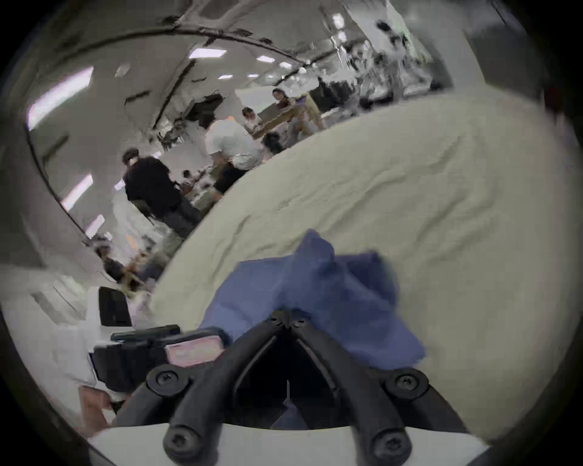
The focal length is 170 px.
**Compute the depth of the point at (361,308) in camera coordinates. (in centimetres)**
roughly 12.3 centimetres

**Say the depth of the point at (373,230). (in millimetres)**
roughly 207 millimetres

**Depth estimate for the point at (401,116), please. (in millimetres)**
roughly 439 millimetres

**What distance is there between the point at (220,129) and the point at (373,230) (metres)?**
roughly 1.828 metres

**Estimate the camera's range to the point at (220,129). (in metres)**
roughly 1.454 metres

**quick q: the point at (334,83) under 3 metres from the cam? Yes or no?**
no

